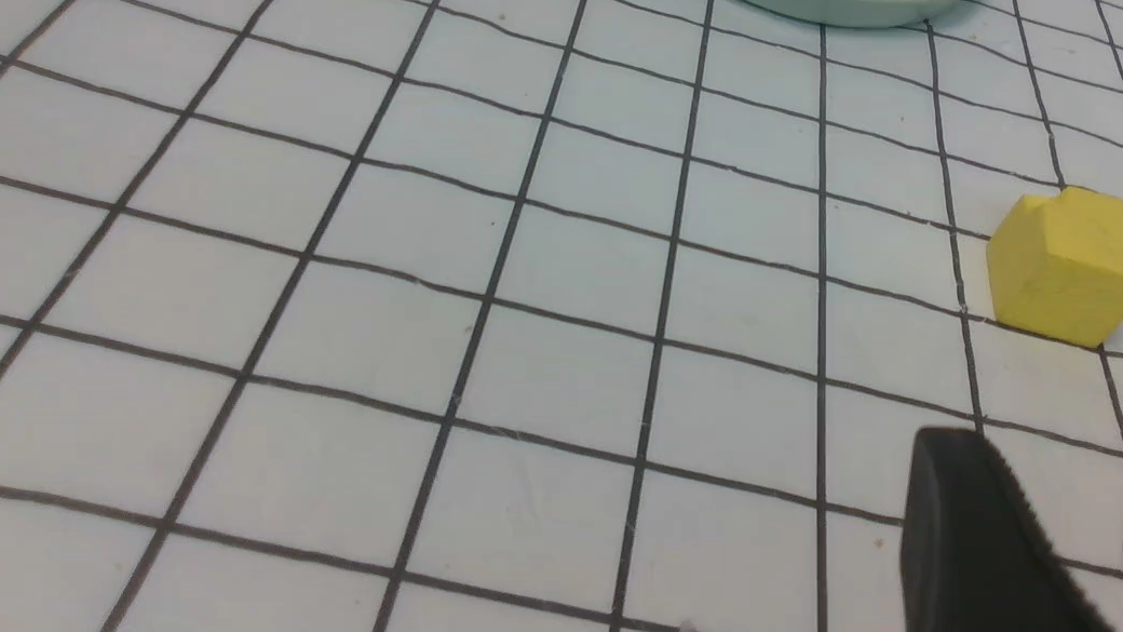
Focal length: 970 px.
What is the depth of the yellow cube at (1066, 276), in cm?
31.7
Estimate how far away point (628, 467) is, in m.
0.24
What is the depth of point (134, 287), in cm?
23.9
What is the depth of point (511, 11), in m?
0.36
